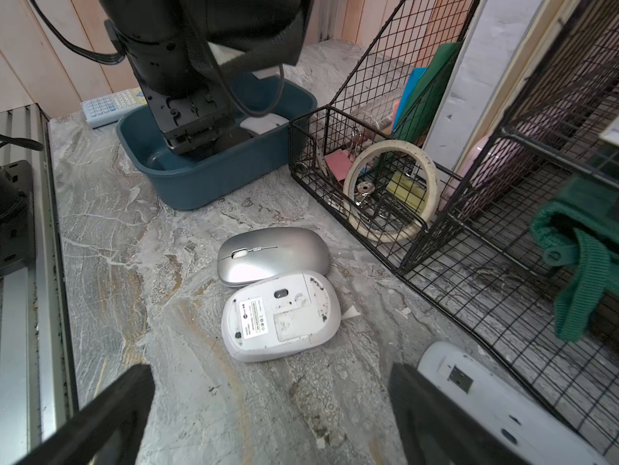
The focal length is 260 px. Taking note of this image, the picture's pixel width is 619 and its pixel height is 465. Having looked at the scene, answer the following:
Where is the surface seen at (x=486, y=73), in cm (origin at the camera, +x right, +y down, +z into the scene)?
(15.5, -13.2, 25.4)

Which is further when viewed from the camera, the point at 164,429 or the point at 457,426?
the point at 164,429

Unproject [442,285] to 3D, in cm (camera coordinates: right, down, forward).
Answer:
(12.6, 4.7, 27.2)

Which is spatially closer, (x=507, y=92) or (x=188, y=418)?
(x=188, y=418)

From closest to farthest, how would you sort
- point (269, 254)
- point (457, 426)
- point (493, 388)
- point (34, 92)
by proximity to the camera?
point (457, 426)
point (493, 388)
point (269, 254)
point (34, 92)

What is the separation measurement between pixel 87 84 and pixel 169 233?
455 millimetres

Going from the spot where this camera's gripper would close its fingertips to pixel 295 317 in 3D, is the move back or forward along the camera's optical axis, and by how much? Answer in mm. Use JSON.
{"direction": "forward", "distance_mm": 112}

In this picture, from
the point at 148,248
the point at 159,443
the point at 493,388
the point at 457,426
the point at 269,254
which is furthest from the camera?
the point at 148,248

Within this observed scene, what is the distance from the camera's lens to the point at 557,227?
0.179m

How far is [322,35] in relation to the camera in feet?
2.333

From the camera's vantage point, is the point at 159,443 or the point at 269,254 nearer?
the point at 159,443

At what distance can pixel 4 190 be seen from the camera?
0.254 meters

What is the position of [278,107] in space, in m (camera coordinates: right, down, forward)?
(-0.055, -0.198, 0.435)

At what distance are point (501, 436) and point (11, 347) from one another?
38.0cm

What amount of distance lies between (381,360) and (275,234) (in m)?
0.141

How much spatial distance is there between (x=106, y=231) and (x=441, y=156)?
15.67 inches

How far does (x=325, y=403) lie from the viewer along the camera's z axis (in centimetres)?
20.0

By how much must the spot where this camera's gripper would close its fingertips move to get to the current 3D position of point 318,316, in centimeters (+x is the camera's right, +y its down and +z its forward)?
(1.9, 1.2, 11.2)

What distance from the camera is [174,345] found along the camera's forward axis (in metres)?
0.213

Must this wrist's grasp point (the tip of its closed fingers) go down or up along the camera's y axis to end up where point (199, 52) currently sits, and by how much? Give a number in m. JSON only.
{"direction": "up", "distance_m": 0.167}

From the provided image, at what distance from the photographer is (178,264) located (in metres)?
0.261

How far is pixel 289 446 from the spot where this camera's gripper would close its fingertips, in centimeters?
12.5

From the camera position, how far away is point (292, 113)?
0.417 m

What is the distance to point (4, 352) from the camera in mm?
194

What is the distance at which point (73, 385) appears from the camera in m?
0.188

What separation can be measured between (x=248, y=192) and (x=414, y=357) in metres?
0.246

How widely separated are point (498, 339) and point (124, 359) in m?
0.304
